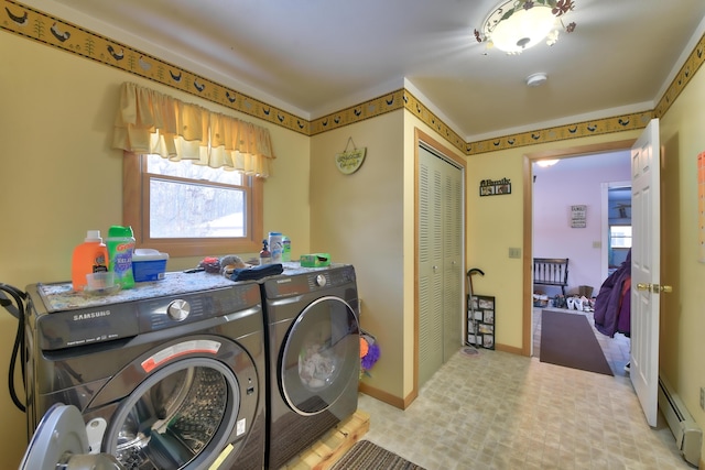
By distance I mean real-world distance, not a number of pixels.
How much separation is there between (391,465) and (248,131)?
231 cm

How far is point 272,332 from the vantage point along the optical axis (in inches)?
48.9

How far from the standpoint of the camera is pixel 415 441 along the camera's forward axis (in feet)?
5.69

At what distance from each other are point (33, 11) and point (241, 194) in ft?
4.29

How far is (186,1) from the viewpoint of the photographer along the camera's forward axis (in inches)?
54.4

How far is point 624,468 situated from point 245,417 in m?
1.98

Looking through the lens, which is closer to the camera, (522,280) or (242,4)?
(242,4)

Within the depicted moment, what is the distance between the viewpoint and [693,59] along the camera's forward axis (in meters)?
1.61

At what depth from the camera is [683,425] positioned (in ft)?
5.19

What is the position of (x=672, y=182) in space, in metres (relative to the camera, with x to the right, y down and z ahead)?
(2.19, -0.36, 1.96)

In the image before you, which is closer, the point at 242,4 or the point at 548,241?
the point at 242,4

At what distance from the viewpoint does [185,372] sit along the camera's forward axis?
3.70ft

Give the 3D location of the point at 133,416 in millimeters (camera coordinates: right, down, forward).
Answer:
(-783, 651, 1025)

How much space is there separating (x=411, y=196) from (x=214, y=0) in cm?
158

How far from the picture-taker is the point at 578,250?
512 cm

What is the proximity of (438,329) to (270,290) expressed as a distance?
6.27ft

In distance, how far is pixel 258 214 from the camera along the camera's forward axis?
2254mm

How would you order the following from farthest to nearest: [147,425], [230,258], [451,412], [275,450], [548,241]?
[548,241] > [451,412] > [230,258] > [275,450] > [147,425]

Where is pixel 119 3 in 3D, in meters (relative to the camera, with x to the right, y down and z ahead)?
(-1.14, -1.13, 1.40)

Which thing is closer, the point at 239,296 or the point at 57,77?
the point at 239,296

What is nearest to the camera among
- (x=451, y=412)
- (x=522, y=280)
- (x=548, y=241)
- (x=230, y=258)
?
(x=230, y=258)

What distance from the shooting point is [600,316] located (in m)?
2.84

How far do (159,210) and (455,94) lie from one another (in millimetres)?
2304
